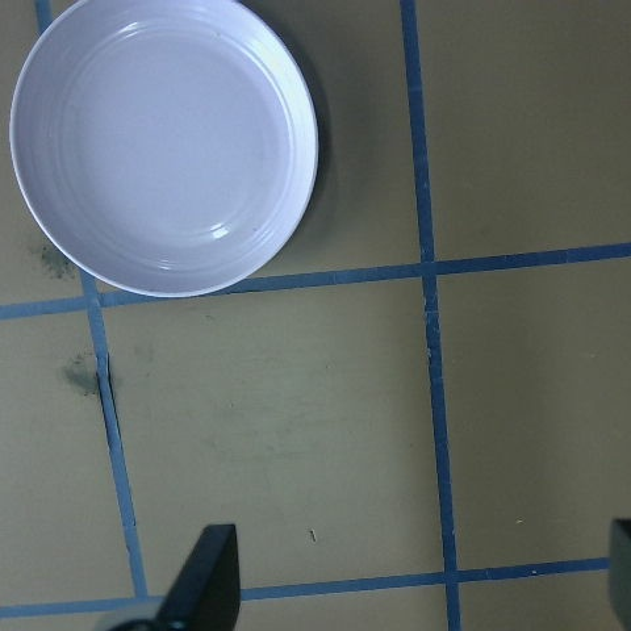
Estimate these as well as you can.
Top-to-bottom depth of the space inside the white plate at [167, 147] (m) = 0.022
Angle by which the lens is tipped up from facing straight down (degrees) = 12
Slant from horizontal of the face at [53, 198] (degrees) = 38
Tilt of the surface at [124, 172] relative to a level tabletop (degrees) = 2
